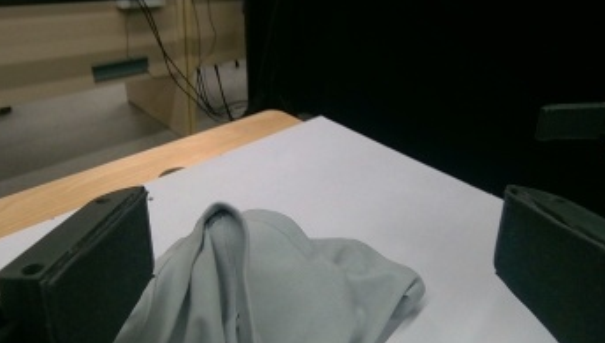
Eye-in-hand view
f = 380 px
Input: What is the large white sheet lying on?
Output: A wooden tabletop.
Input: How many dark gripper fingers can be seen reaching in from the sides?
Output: There are two dark gripper fingers.
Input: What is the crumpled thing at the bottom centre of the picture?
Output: It is a piece of grey fabric.
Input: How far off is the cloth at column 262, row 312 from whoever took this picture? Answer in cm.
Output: 22.8
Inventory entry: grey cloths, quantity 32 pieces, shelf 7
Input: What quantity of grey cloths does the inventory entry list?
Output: 32 pieces
